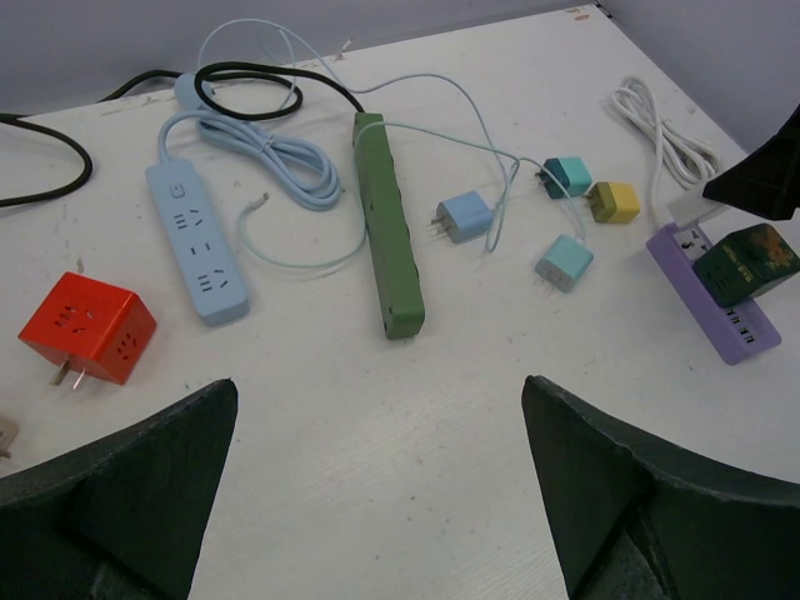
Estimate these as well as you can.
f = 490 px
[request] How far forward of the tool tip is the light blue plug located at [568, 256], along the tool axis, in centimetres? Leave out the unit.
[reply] 27.6
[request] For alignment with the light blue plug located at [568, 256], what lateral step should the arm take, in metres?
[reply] 0.169 right
